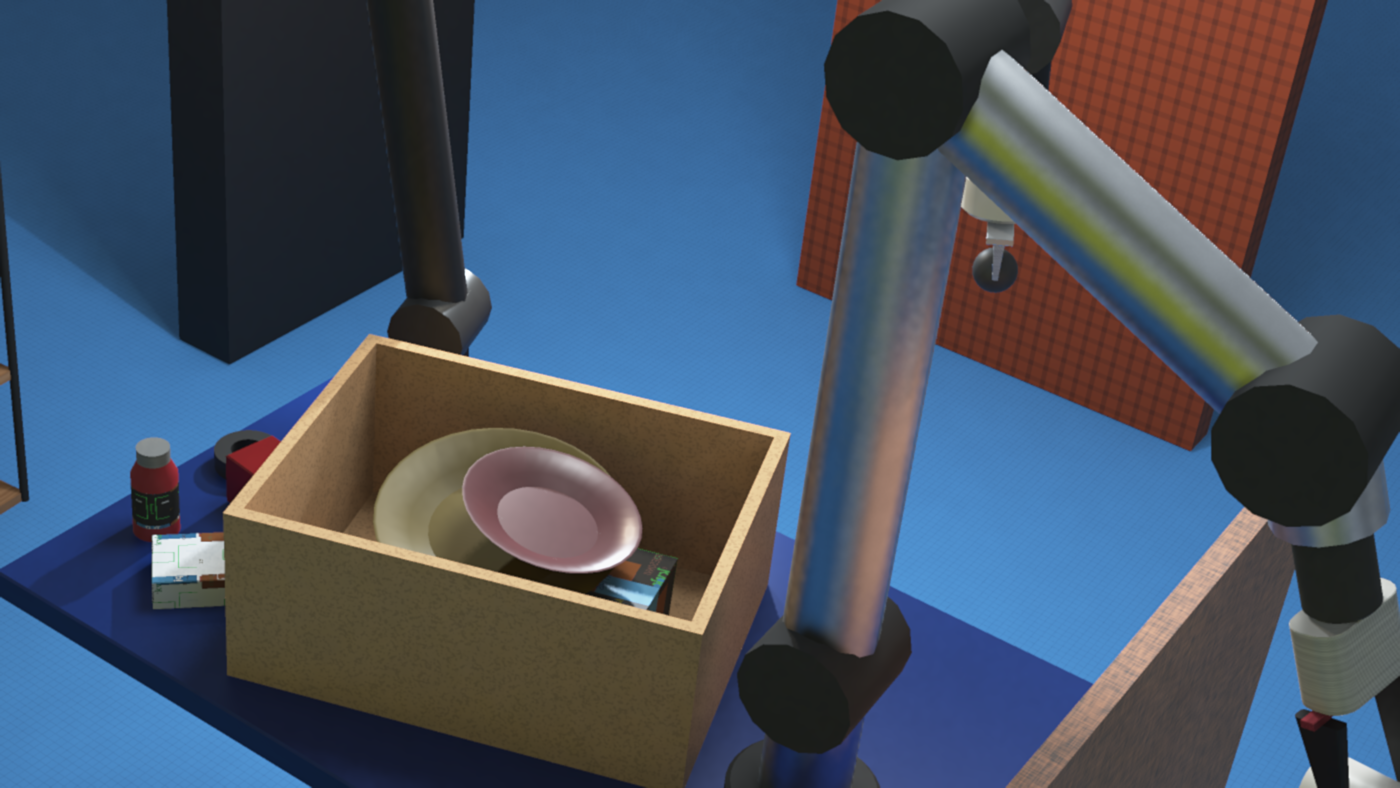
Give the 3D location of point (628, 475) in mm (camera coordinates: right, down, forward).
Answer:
(-65, 74, 1935)

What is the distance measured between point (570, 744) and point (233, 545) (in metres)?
0.317

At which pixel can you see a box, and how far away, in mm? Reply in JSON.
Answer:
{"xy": [188, 570], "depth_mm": 1855}

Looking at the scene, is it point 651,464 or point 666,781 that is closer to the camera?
point 666,781

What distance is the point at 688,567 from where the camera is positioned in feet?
6.466

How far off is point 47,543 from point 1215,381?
1102 millimetres

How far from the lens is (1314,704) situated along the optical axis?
1368mm

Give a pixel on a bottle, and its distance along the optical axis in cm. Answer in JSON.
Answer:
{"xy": [154, 490], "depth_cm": 190.0}

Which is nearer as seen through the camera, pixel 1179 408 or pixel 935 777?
pixel 935 777

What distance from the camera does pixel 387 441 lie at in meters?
1.990

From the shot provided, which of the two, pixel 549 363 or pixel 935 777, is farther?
pixel 549 363

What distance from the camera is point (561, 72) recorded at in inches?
175.49

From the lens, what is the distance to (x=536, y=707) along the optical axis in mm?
1716

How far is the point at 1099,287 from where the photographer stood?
4.332ft

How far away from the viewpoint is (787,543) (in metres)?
2.027

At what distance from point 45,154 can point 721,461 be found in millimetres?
2424

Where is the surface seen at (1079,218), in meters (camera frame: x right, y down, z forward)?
(0.234, -0.108, 1.307)

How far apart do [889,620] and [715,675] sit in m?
0.199

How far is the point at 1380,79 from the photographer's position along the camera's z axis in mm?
4877
